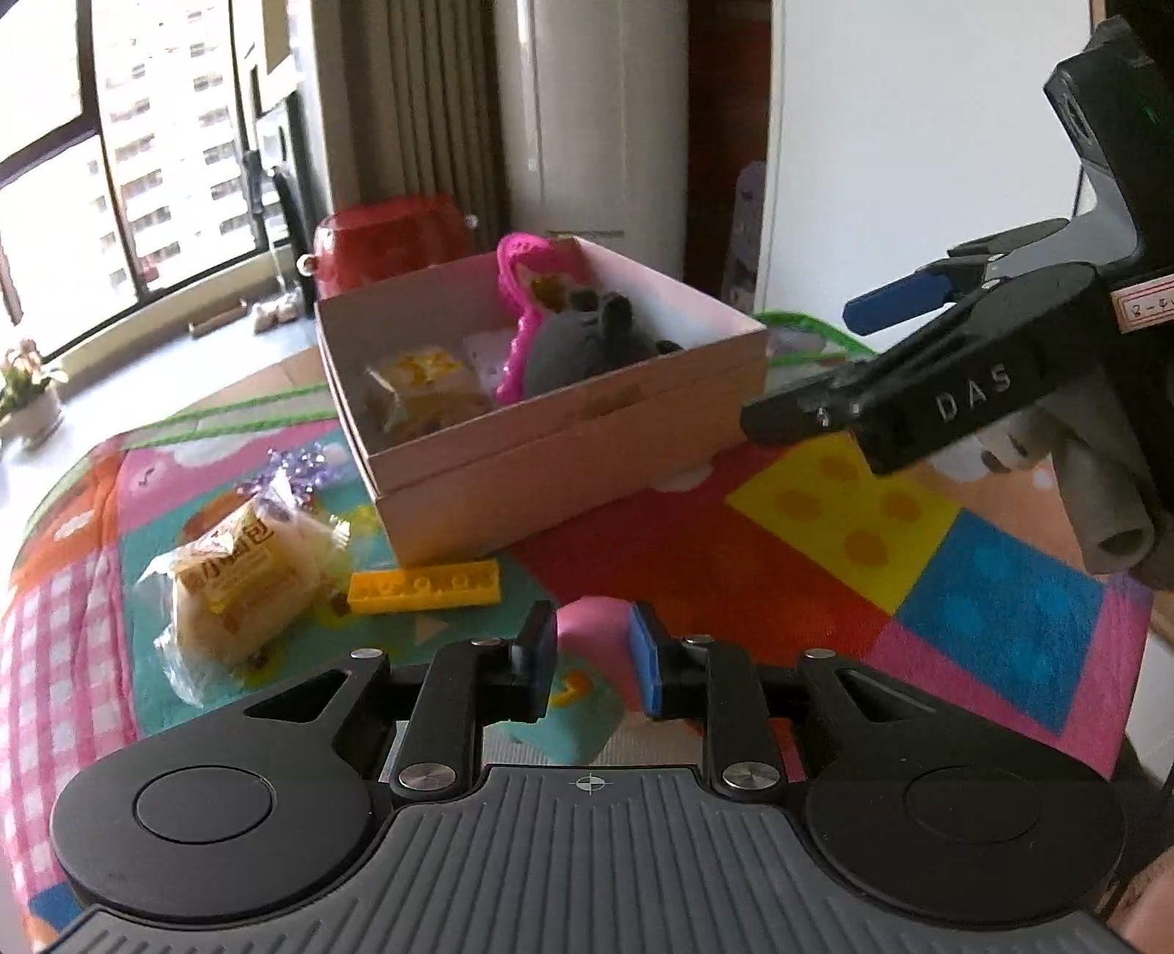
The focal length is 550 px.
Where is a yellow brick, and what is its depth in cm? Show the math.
Position in the image: (424, 588)
Edges: (422, 566), (426, 612)
Size in pixels = √((426 − 422)² + (612 − 566)²) = 46 px
Physical size ≈ 1.8 cm
Depth = focal length × physical size ÷ size in pixels = 550 × 1.8 ÷ 46 = 21.5 cm
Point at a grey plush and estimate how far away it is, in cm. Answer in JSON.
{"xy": [588, 346], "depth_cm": 23.8}
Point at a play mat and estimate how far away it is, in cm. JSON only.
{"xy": [991, 610], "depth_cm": 19.5}
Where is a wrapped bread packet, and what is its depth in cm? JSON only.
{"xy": [243, 580], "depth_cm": 17.8}
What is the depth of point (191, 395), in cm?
146.3
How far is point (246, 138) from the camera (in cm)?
168.7
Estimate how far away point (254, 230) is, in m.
2.002
